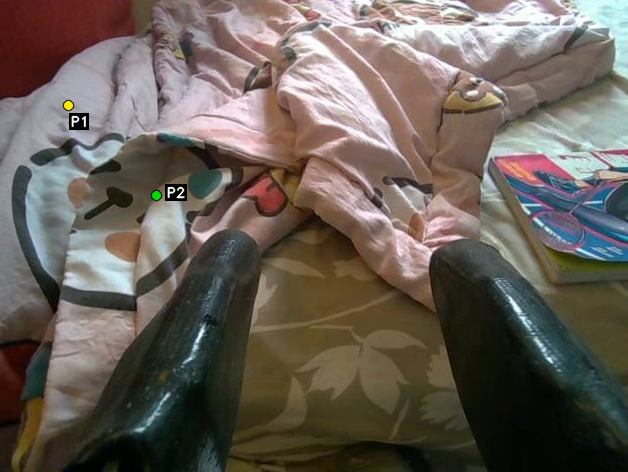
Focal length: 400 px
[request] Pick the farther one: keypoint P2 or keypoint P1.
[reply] keypoint P1
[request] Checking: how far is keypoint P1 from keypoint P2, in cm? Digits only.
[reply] 16
